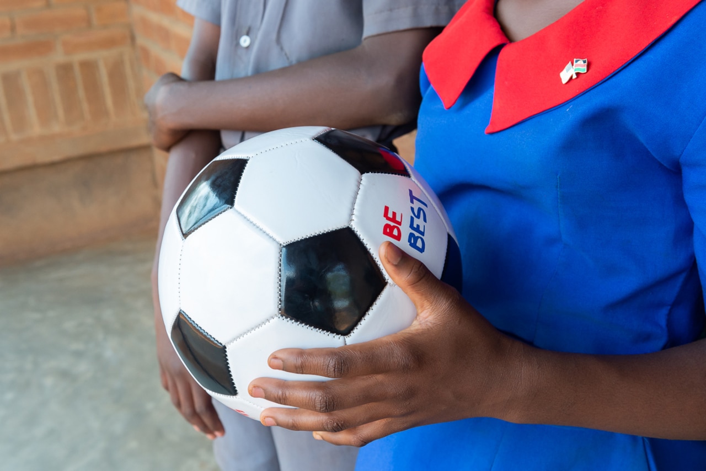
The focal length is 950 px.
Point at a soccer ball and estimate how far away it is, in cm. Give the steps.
Position in the image: (292, 254)
Opposite edges: (169, 335), (416, 174)
Size in pixels = sqrt((416 - 169)^2 + (335 - 174)^2) = 295 px
Real size ≈ 21.0 cm
Distance from the camera = focal length * real size / size in pixels = 950 * 21.0 / 295 = 67.6 cm
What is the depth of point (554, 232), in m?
0.725
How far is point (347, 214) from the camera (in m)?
0.668
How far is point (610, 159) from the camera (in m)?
0.669
